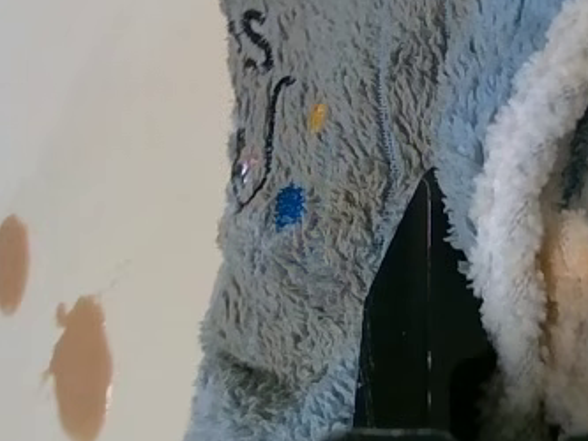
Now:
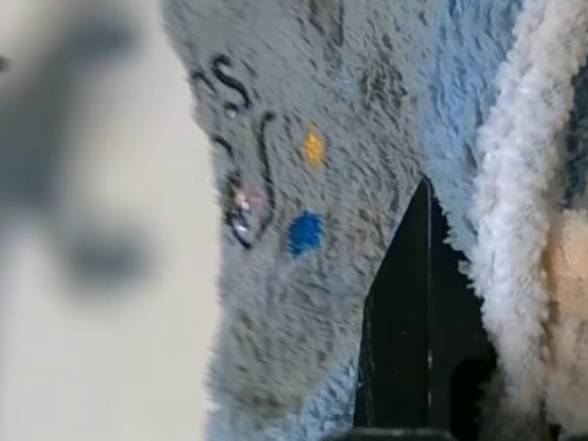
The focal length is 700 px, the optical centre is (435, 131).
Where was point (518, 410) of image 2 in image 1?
moved
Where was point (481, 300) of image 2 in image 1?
moved
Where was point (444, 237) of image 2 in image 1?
on the gripper
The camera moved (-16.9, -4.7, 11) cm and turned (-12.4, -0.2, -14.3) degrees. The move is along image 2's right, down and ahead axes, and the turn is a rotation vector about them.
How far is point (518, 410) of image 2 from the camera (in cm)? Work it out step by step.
Match in image 1: it moved, so can't triangulate
Estimated depth ≈ 8.2 cm
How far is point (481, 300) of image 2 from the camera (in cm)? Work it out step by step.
Match in image 1: it moved, so can't triangulate
Estimated depth ≈ 8.9 cm
